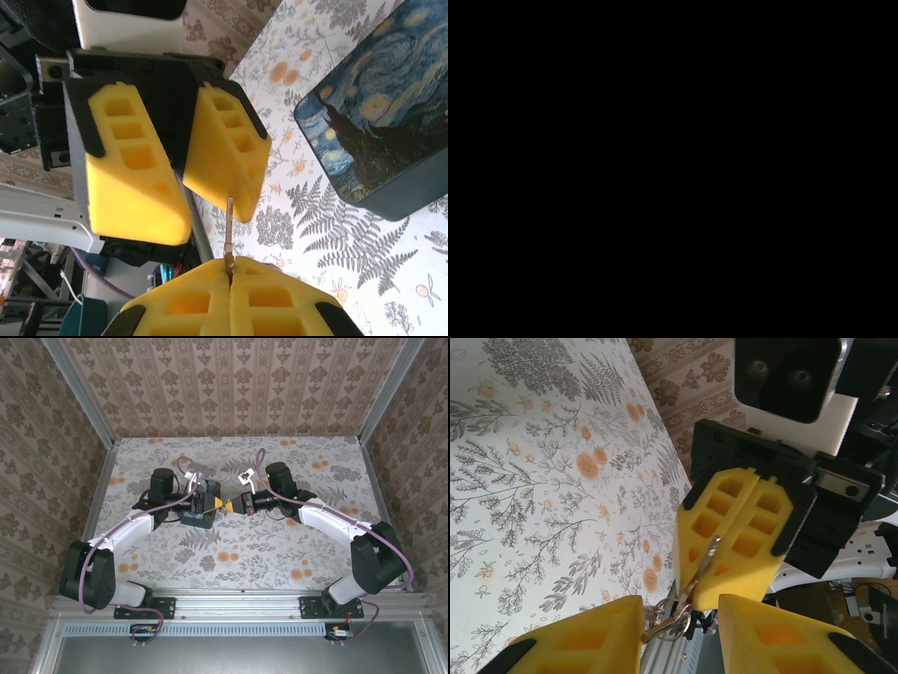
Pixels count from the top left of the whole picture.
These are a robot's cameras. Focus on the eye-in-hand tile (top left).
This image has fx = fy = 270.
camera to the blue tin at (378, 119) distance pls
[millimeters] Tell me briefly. Its depth is about 207 mm.
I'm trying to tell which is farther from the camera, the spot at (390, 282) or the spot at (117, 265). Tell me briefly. The farther one is the spot at (117, 265).
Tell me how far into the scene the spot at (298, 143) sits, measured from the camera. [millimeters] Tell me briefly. Looks like 368 mm.
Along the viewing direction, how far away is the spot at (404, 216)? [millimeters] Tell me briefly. 234 mm or so.
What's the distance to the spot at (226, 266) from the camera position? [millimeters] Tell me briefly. 83 mm, roughly.
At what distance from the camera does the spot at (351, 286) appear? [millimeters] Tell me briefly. It's 251 mm away.
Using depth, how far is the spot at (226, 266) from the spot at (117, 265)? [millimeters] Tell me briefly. That's roughly 722 mm.
